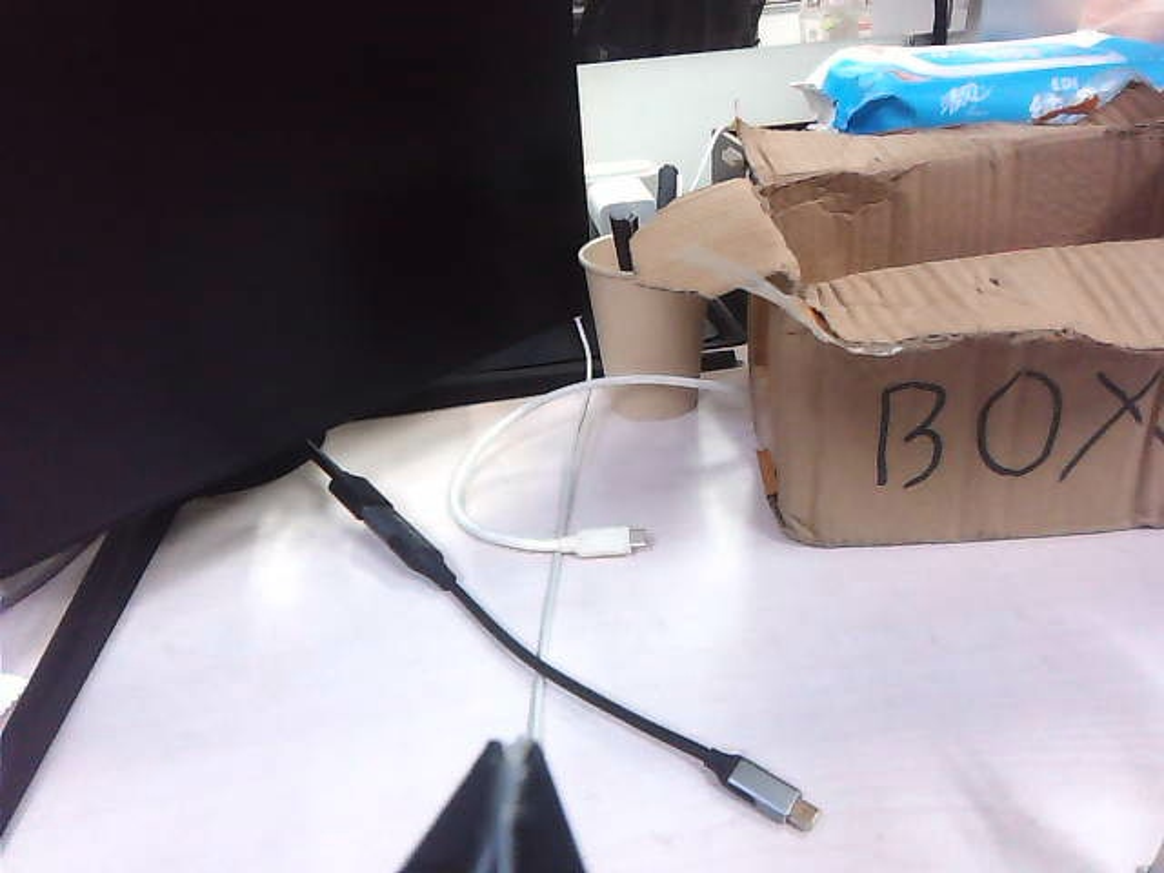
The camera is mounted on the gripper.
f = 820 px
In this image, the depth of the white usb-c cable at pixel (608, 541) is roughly 37.5 cm.
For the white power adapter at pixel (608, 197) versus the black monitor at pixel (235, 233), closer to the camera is the black monitor.
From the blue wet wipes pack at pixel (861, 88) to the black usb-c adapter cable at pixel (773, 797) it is 38.0 cm.
